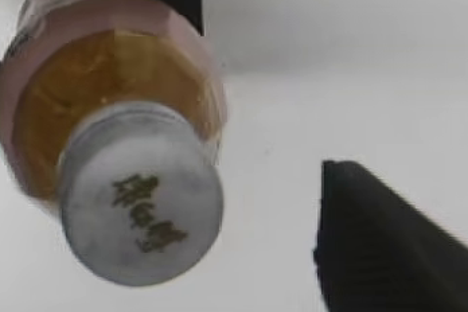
fingertip offset to the cap at column 141, row 194: left 0.2 centimetres; up 0.8 centimetres; back 0.5 centimetres
